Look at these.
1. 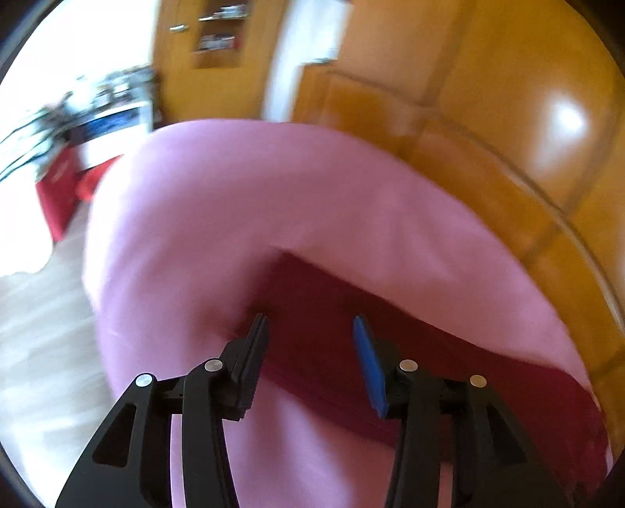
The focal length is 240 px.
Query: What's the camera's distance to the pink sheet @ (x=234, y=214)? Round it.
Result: Roughly 22cm
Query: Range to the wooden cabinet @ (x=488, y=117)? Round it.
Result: Roughly 34cm
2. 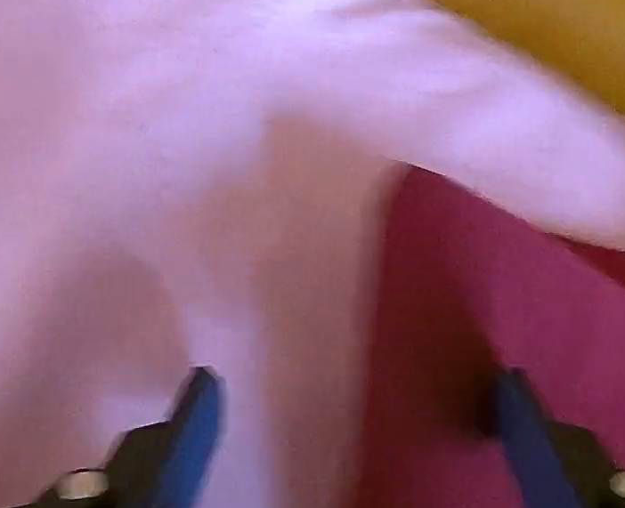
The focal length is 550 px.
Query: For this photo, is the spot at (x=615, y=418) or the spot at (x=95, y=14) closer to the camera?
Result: The spot at (x=615, y=418)
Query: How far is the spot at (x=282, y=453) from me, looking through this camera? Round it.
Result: Roughly 13cm
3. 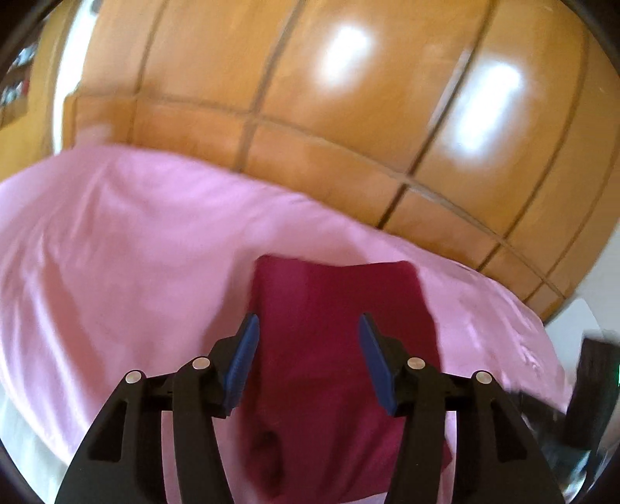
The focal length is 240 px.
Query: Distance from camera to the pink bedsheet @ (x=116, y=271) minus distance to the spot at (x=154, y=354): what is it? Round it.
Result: Roughly 4cm
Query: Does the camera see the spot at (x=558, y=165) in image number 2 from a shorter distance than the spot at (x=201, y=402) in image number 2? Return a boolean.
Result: False
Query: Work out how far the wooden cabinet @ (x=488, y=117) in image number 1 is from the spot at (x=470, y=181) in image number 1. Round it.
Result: Roughly 16cm
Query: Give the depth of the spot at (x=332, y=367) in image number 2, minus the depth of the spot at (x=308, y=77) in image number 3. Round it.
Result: -27cm
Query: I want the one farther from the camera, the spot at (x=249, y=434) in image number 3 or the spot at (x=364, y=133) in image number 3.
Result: The spot at (x=364, y=133) in image number 3
